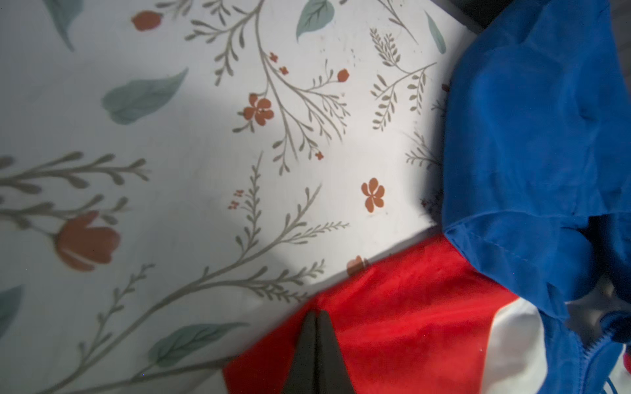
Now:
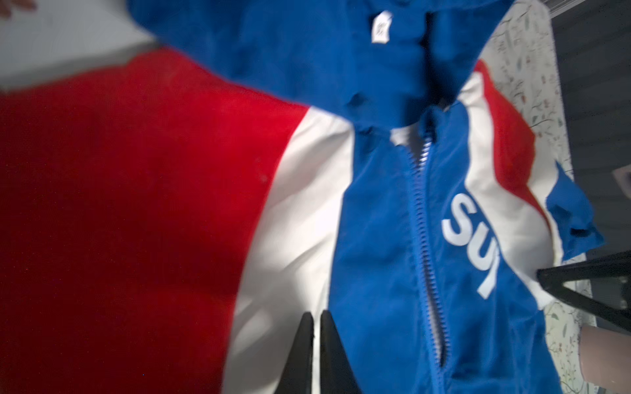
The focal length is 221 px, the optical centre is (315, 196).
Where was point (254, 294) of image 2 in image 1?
out of view
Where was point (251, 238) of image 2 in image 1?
out of view
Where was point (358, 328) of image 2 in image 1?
out of view
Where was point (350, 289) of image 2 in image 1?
out of view
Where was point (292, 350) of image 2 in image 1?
on the gripper
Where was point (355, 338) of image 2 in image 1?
out of view
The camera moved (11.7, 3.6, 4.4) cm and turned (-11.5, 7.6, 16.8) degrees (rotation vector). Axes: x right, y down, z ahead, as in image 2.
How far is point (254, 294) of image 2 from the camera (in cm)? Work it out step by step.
In image 1: out of view, so can't triangulate
Estimated depth ≈ 9.5 cm
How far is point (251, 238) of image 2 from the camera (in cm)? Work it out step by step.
In image 1: out of view, so can't triangulate
Estimated depth ≈ 9.5 cm
